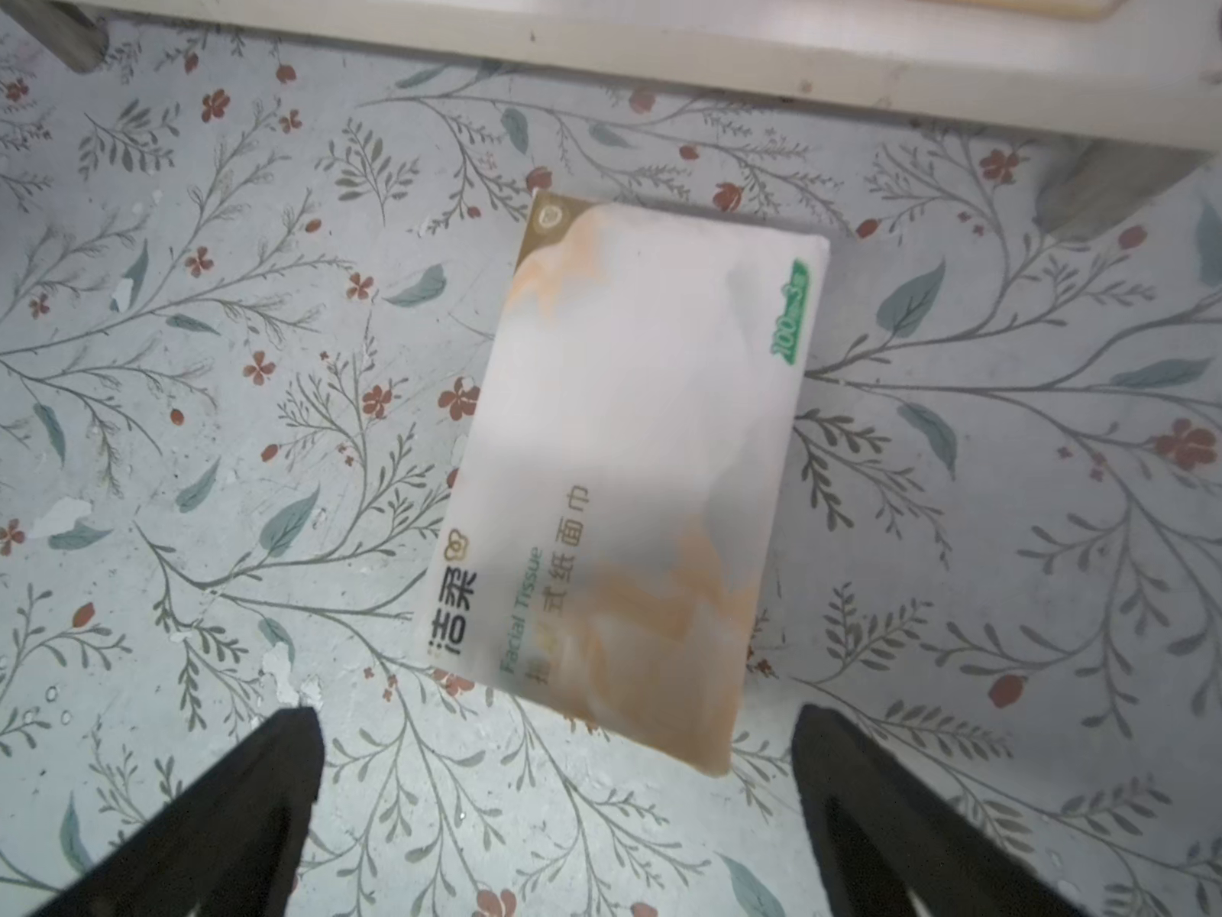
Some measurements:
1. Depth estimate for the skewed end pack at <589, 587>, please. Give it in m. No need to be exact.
About 0.13 meters.
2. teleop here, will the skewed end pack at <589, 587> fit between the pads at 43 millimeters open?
No.
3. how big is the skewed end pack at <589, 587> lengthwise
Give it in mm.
About 130 millimeters.
